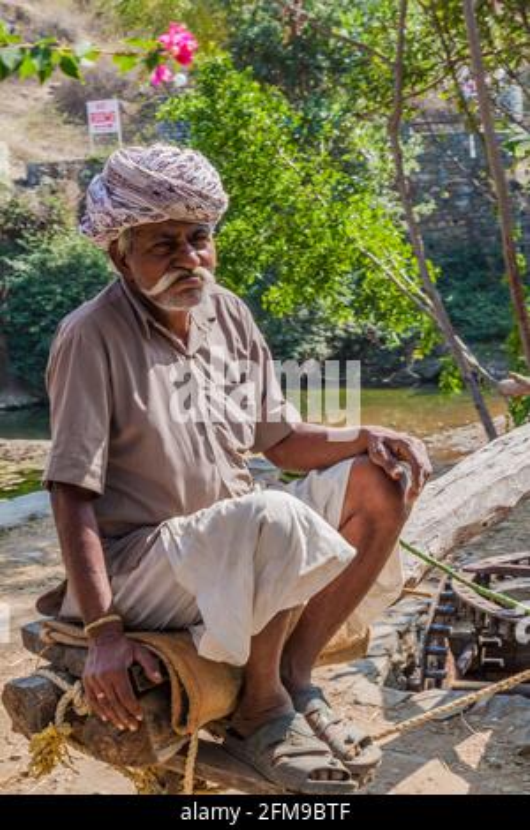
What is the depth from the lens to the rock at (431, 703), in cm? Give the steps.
Edges: (407, 709), (458, 711)
True span parallel to the image plane: about 19.2 cm
Span in pixels = sqrt((458 - 407)^2 + (711 - 709)^2) = 51 px
Focal length: about 1170 px
Distance = focal length * true span / span in pixels = 1170 * 19.2 / 51 = 440.5 cm
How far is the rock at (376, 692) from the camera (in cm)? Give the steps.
Edges: (353, 685), (406, 702)
True span parallel to the image plane: about 21.0 cm
Span in pixels = sqrt((406 - 353)^2 + (702 - 685)^2) = 56 px
Distance = focal length * true span / span in pixels = 1170 * 21.0 / 56 = 438.8 cm
